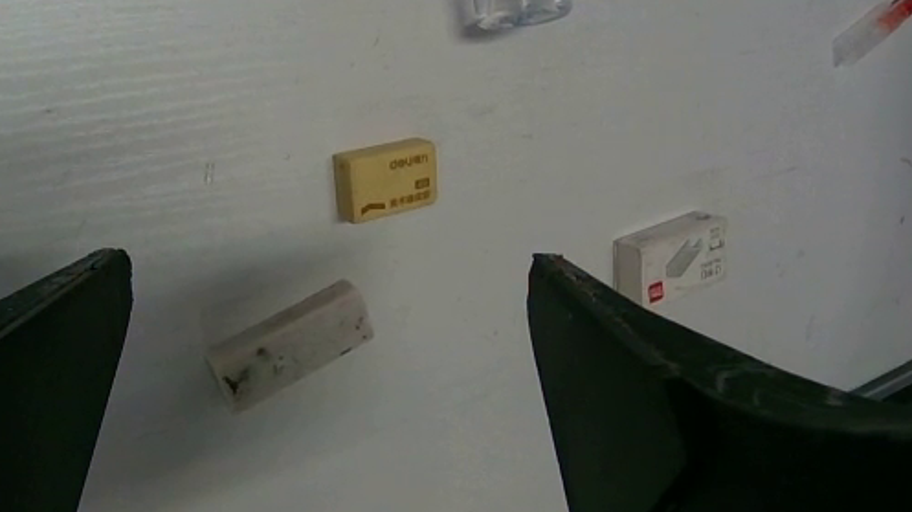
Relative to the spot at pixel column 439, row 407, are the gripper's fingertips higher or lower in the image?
Higher.
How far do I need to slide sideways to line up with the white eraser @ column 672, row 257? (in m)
Right by 0.14m.
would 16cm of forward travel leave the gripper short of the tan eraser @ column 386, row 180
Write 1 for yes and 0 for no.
0
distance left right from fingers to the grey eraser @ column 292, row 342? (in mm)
Left by 14mm.
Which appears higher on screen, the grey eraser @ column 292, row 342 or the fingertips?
The fingertips.
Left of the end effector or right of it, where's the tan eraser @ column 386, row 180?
Right.
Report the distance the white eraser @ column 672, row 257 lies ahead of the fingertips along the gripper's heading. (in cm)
9cm.
